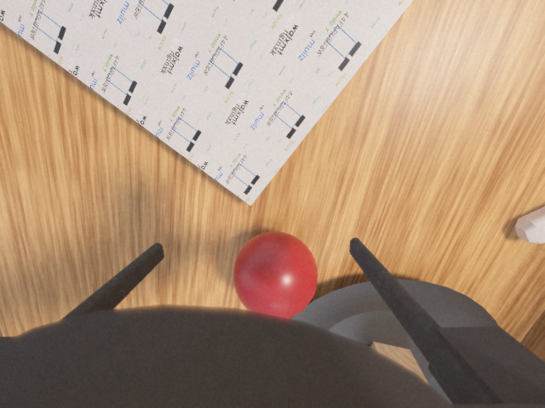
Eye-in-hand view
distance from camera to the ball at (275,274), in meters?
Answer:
0.144 m
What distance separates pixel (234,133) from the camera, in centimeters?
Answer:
15.7 cm
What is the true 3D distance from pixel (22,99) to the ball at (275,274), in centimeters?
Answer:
24.6 cm
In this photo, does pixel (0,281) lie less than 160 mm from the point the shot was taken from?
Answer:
no
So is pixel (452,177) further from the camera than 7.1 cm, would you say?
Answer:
yes
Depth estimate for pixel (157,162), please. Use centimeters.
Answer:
18.8 cm
